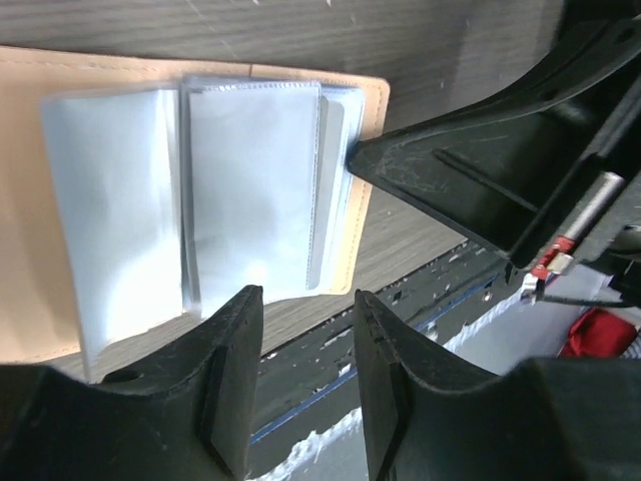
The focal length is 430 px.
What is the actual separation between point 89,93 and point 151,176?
0.033 m

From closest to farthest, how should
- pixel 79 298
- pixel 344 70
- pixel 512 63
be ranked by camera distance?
pixel 79 298
pixel 344 70
pixel 512 63

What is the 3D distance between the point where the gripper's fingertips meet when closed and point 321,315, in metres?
0.115

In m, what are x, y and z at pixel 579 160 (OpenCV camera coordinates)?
(0.100, -0.031, 0.168)

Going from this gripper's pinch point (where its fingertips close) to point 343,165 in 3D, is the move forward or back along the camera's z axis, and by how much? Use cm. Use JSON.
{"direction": "forward", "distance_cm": 3.2}

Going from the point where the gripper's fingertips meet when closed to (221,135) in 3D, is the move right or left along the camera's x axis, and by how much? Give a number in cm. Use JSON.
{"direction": "left", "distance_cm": 3.1}

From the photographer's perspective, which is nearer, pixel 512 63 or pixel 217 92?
pixel 217 92

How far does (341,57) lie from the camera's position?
0.189 meters

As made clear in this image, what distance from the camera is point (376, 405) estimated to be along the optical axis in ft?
0.307

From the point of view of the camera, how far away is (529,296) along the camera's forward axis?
49.5 centimetres

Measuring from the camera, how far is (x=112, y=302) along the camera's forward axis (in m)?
0.157

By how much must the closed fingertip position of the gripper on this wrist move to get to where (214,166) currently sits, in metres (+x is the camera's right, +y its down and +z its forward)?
(-0.034, -0.046, 0.010)

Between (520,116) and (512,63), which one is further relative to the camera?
(512,63)

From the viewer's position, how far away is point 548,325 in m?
0.624

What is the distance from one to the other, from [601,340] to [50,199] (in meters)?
0.826

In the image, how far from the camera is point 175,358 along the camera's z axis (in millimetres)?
84

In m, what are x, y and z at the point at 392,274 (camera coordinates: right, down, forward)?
(0.048, 0.023, 0.293)

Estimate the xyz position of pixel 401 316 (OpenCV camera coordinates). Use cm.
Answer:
(6.1, 5.7, 32.6)

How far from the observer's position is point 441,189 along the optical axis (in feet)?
0.610

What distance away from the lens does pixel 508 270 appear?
1.364ft

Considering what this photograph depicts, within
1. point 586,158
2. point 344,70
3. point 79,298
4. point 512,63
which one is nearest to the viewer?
point 79,298

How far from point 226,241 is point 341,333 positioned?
13.7 centimetres

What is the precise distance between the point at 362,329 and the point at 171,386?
0.065 metres

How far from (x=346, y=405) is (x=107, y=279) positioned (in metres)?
0.224

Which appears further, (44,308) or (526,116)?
(526,116)

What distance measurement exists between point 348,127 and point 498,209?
0.245ft

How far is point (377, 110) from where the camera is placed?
18.1 cm
